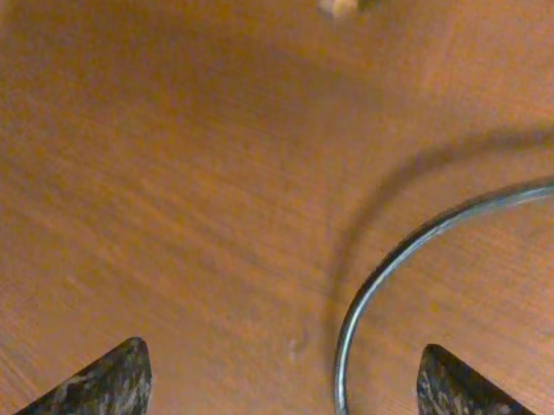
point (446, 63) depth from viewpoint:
0.190m
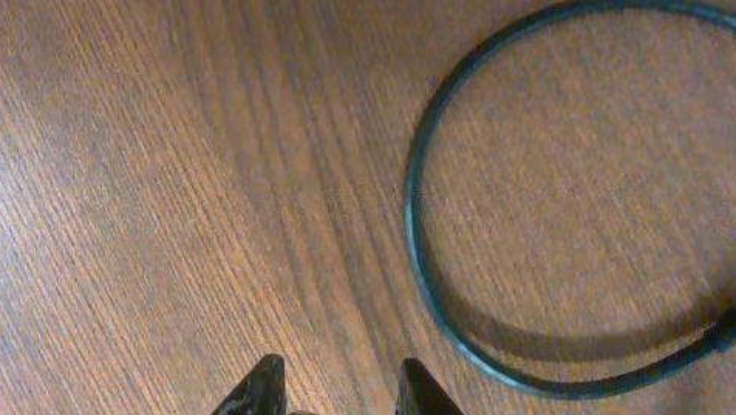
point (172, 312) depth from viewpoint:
0.164m
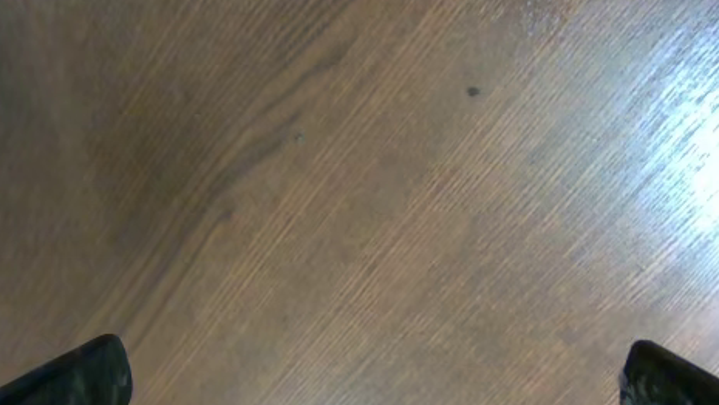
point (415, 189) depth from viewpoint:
0.243m
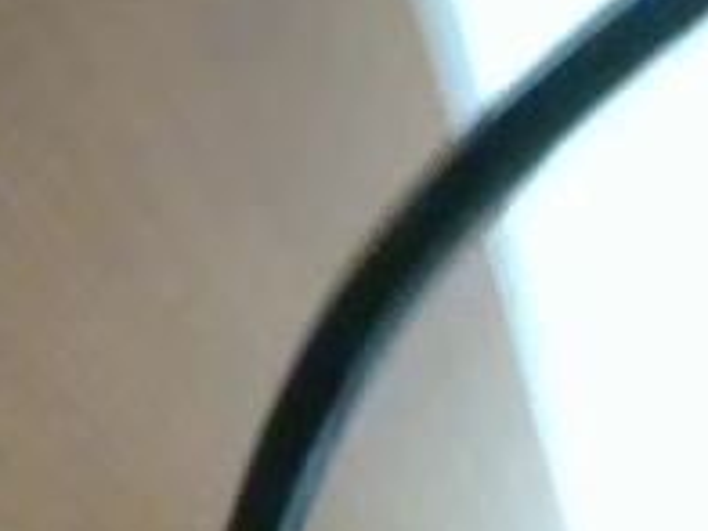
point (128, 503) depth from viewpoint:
0.181m
